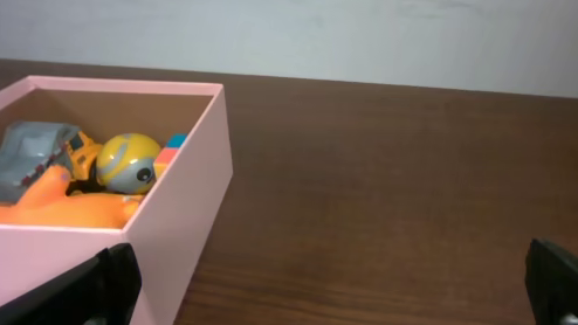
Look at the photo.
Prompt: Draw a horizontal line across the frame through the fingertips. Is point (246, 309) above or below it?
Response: Below

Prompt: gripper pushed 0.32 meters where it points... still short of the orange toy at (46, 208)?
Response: Nope

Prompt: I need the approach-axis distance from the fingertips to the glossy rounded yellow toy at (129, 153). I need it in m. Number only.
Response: 0.221

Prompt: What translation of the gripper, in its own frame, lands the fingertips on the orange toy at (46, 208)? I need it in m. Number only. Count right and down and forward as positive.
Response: [-0.187, 0.086, 0.134]

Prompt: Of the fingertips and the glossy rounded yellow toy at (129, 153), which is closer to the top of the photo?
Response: The glossy rounded yellow toy at (129, 153)

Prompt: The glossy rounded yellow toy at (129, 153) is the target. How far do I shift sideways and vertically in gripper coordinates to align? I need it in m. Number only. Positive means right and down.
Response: [-0.172, 0.091]

